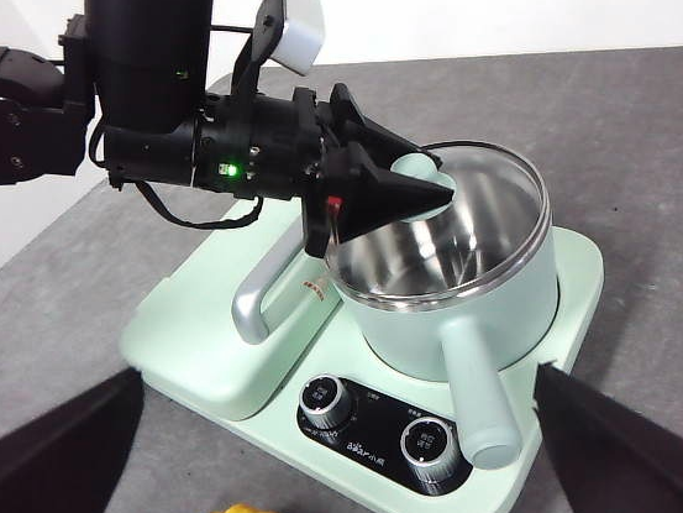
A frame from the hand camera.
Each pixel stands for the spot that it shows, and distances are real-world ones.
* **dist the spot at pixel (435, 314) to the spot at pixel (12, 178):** 0.25 m.
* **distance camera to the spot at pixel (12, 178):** 0.30 m.
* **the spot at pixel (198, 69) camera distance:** 0.29 m.
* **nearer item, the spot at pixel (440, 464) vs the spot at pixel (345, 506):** The spot at pixel (440, 464).
